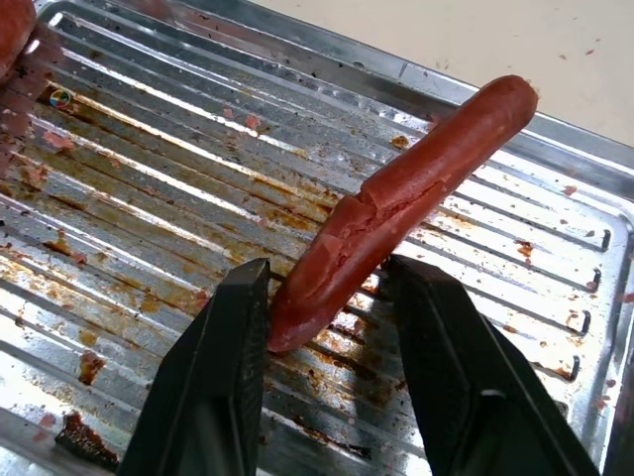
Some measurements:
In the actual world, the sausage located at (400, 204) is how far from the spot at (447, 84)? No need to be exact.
0.06 meters

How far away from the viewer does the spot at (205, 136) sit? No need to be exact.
0.12 meters

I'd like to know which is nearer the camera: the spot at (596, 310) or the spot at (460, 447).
The spot at (460, 447)

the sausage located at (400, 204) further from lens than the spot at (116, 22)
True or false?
False

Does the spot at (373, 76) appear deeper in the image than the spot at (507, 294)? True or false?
True

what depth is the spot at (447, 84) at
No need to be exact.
0.13 meters

